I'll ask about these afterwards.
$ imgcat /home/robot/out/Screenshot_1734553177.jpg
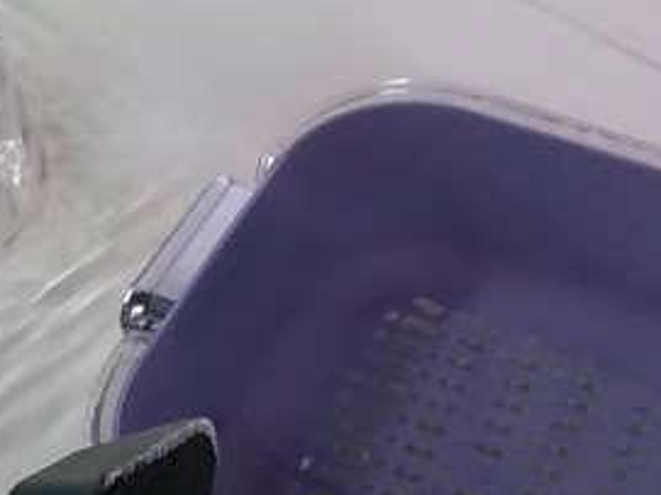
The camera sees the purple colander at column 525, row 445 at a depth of 255 millimeters.
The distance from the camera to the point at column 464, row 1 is 406 millimeters.
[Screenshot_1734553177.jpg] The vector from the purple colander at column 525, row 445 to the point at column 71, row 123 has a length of 204 millimeters.
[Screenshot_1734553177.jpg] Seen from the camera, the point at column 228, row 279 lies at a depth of 230 millimeters.
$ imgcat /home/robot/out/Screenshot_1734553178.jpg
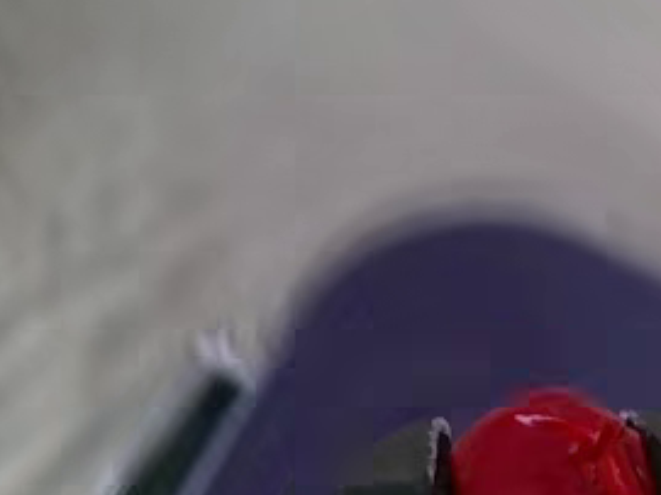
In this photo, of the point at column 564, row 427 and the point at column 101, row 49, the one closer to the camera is the point at column 564, row 427.
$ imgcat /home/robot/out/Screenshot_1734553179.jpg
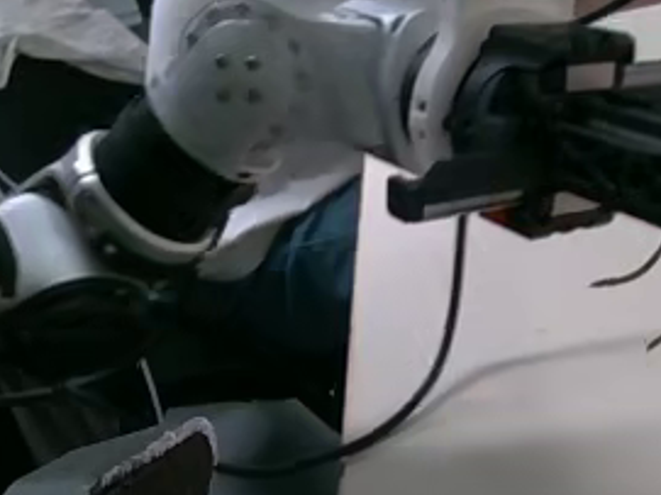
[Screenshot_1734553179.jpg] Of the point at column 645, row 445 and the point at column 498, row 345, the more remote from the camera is the point at column 498, row 345.
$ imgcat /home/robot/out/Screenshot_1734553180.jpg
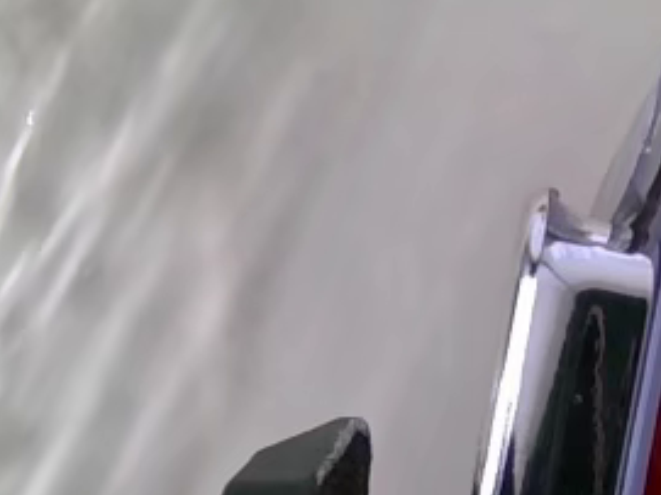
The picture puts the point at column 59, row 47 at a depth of 159 millimeters.
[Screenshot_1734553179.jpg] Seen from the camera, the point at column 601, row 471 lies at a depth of 392 millimeters.
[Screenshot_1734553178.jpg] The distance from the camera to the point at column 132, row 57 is 271 millimeters.
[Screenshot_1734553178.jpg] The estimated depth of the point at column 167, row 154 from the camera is 258 millimeters.
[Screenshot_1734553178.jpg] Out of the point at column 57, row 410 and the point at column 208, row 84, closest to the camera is the point at column 57, row 410.
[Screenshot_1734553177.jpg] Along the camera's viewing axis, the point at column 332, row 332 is 279 millimeters out.
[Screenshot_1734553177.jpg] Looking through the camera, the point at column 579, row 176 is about 238 millimeters away.
